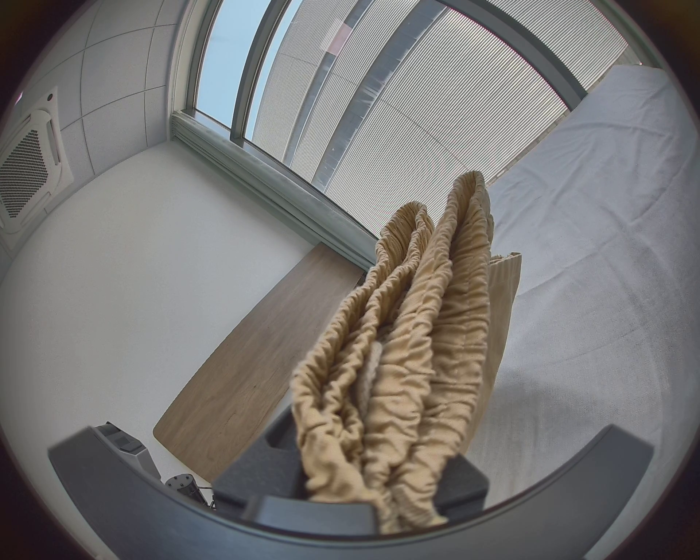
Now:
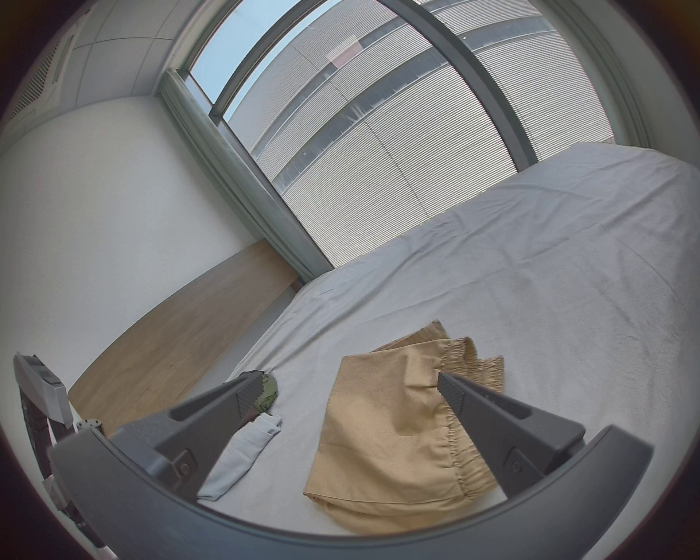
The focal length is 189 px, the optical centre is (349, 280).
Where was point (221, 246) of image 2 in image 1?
[282, 260]
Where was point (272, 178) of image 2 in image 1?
[311, 181]
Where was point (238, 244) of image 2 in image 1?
[298, 253]
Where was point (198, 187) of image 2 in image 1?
[243, 210]
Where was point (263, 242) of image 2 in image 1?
[321, 246]
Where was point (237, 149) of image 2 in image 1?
[269, 162]
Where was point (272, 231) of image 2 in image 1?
[327, 233]
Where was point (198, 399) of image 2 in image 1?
on the gripper
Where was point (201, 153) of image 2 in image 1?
[235, 177]
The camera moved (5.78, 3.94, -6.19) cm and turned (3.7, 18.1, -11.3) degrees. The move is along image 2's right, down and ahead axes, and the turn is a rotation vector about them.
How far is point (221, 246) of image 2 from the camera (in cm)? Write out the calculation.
In image 1: (282, 260)
Lens distortion: too large to triangulate
Depth by eye: about 108.9 cm
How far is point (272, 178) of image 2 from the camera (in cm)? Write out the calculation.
In image 1: (311, 181)
Lens distortion: too large to triangulate
Depth by eye: about 122.0 cm
